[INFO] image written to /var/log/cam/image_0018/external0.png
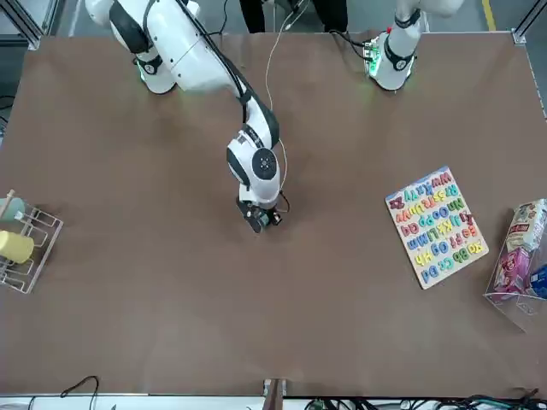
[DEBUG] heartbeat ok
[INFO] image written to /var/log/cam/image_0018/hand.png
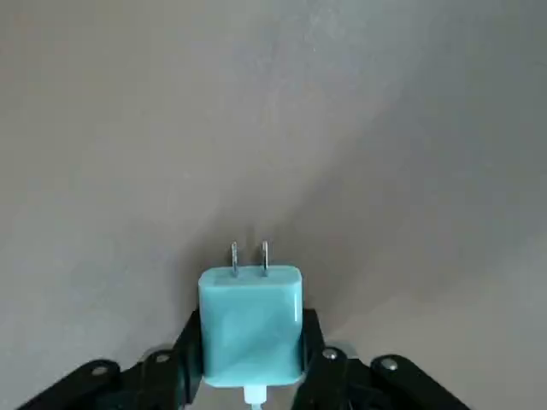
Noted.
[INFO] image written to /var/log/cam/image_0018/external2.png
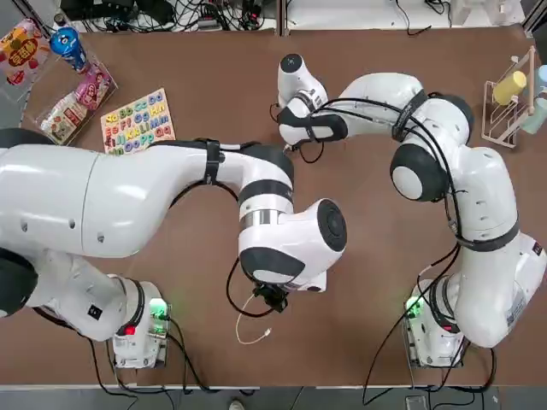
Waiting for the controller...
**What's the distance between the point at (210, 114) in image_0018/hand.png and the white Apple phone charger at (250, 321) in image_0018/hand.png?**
4 inches

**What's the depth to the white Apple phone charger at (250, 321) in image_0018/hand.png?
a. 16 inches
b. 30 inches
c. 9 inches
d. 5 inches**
d.

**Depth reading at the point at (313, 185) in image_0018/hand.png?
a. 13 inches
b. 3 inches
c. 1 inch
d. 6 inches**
d.

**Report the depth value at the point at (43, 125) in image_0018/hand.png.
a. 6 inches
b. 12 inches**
a.

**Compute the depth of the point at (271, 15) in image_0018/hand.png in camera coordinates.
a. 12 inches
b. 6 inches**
b.

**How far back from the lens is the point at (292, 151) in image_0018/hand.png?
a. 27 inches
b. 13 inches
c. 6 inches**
c.

